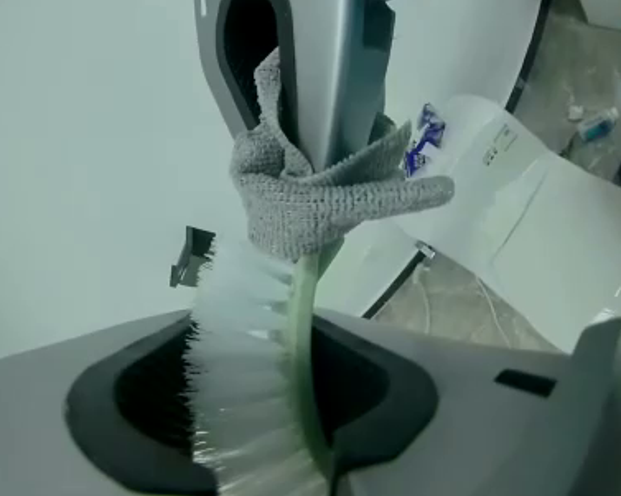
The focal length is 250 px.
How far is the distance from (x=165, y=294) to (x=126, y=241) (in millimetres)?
277

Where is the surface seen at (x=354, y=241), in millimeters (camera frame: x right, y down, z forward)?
(172, -23, 994)

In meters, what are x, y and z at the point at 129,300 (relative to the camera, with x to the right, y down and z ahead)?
(-0.668, 0.236, 0.796)

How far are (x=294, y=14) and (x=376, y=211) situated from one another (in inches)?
2.60

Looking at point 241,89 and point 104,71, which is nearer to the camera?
point 241,89

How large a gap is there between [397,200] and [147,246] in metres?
0.801

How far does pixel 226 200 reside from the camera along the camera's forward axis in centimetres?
67.6

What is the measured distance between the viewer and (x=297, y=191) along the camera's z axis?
79 mm

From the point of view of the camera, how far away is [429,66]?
64.7cm

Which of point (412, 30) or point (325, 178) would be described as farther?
point (412, 30)

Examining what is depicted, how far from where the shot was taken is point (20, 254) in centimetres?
50.1

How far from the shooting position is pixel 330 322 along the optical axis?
108 millimetres

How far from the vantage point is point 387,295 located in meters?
1.365

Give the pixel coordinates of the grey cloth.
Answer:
(331, 201)

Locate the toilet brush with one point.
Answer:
[256,411]

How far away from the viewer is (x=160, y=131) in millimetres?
479

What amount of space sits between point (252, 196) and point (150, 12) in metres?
0.600

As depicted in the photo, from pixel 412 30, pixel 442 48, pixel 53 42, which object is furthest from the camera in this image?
pixel 442 48

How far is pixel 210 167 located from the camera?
0.593 m
